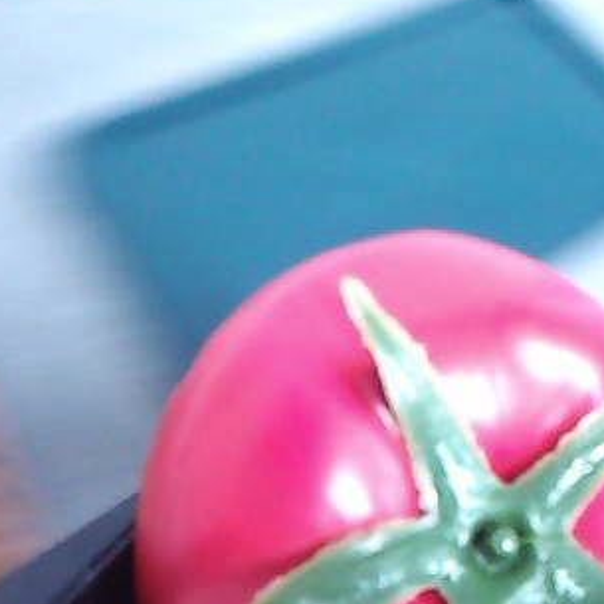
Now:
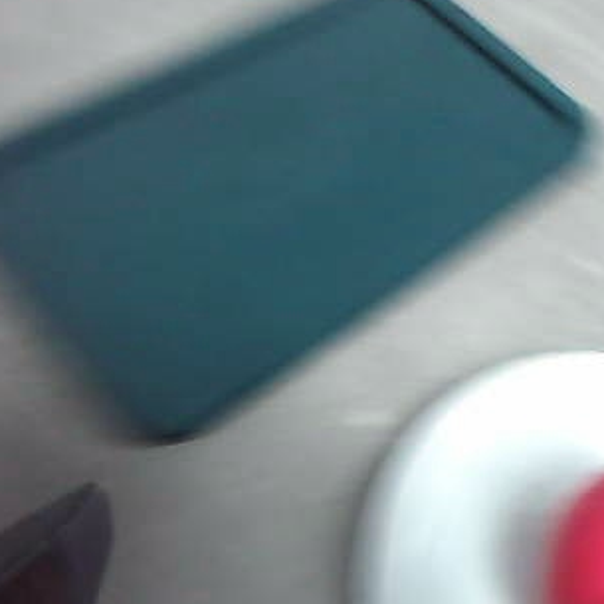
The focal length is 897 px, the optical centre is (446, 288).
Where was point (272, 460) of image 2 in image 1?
hidden
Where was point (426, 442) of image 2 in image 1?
hidden
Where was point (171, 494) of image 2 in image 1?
hidden
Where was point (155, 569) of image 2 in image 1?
hidden
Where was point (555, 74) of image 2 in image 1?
out of view
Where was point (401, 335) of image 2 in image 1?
hidden
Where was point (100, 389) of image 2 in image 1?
hidden
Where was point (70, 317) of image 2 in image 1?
[176, 296]
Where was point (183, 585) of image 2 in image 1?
hidden
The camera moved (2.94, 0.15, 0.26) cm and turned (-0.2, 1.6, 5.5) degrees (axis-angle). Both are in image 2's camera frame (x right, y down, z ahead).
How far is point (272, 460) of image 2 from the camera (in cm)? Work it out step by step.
Same point in image 1: hidden, so can't triangulate
Estimated depth ≈ 32.9 cm
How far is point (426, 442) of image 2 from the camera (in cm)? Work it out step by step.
Same point in image 1: hidden, so can't triangulate
Estimated depth ≈ 32.8 cm
